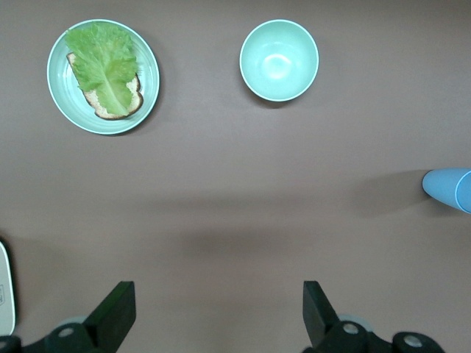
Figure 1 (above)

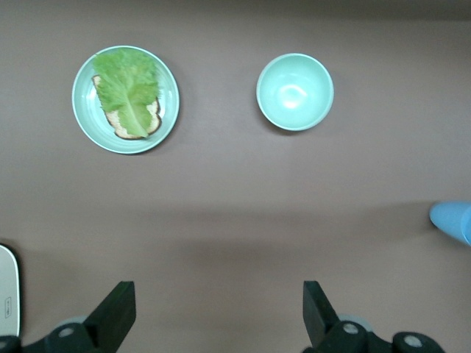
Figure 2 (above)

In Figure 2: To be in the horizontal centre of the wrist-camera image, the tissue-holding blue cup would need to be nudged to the left.
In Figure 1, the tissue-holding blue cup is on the right.
